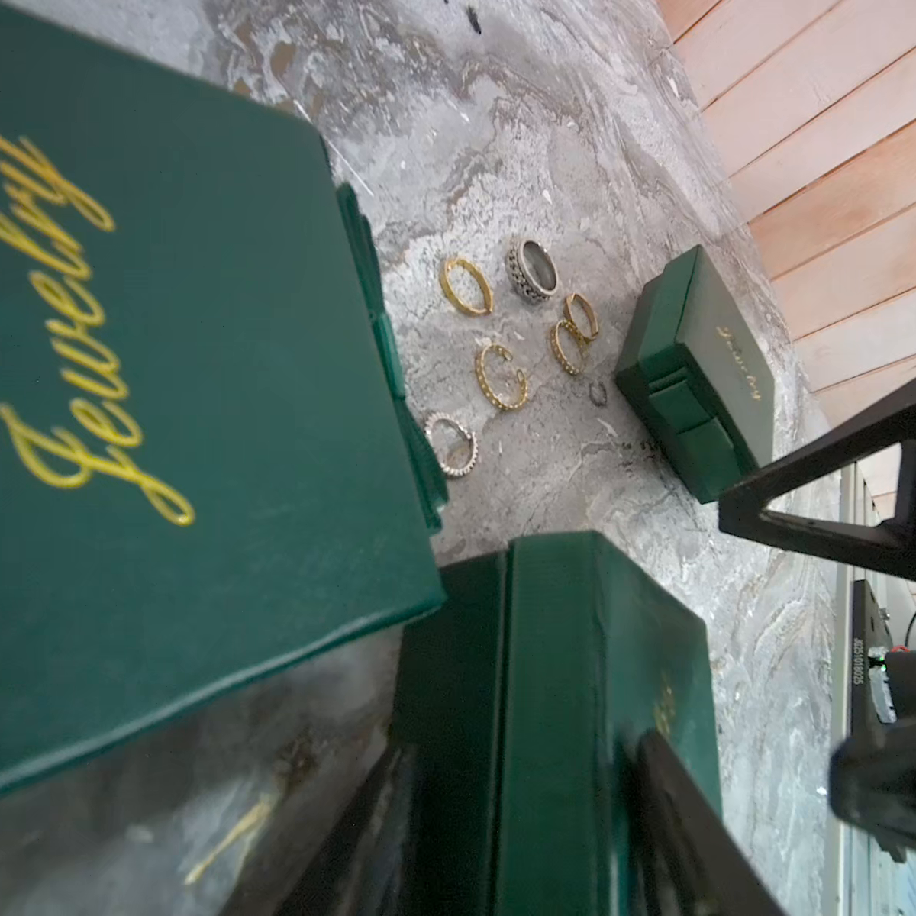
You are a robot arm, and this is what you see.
distance from fingertips to the small green box at pixel (x=694, y=376)? Roughly is fine.
Answer:
150mm.
Please report the up or down distance, in the wrist camera image, between the gripper's pointing line and the large green box at pixel (x=124, y=482). Roughly is fine.
Answer:
Up by 61mm.
Find the distance between the large green box at pixel (x=124, y=482) and the camera. Roughly is fine.
Answer:
57mm.
